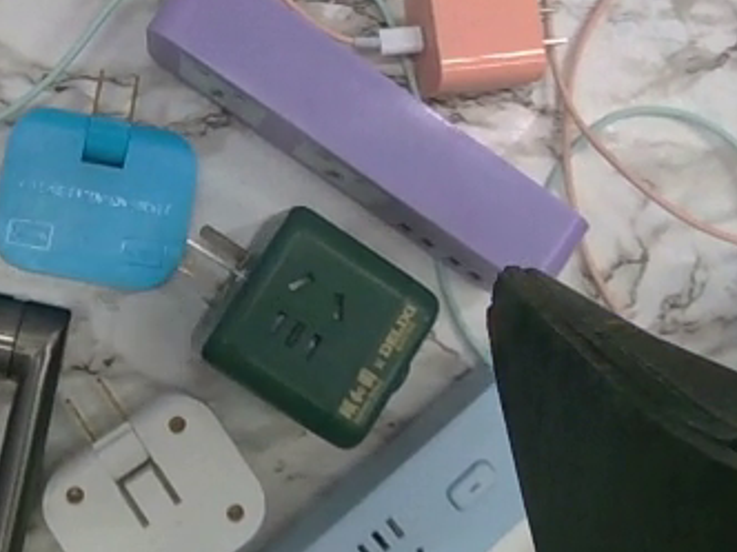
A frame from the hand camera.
Question: Moving sideways at a steady speed, the lilac bar would exit the picture quickest by heading which way, right or left?
Answer: left

Question: Which vertical line of a 3x3 composition grid lies farther from the lilac bar: right or left?
Answer: right

Question: A scanner reads this picture one horizontal line at a time, beginning with the bottom line. Which of the lilac bar or the light blue power strip does it reach first?
Answer: the light blue power strip

